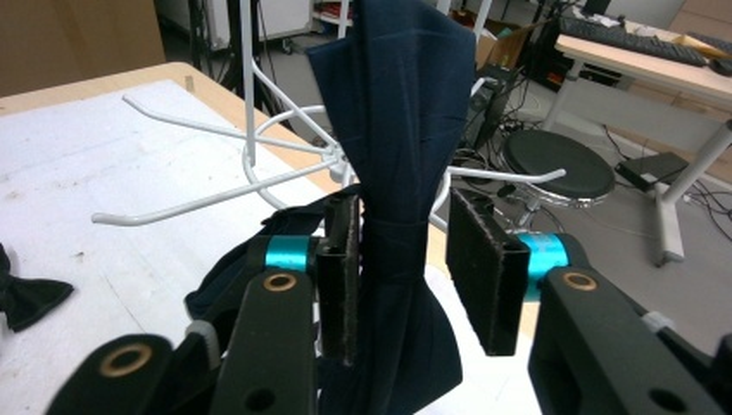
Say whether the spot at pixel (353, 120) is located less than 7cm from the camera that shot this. Nope.
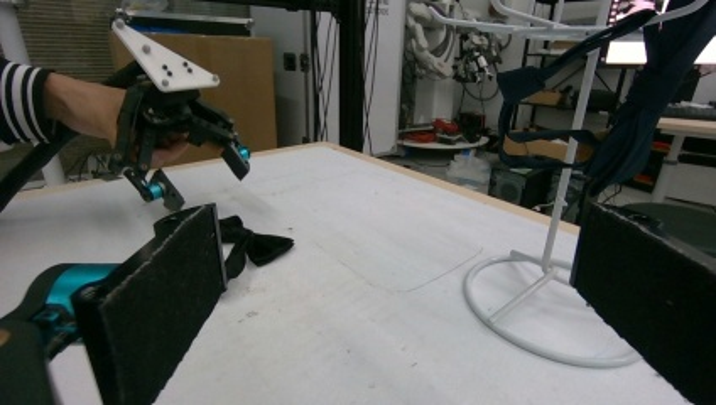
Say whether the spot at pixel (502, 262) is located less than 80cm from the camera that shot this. Yep.
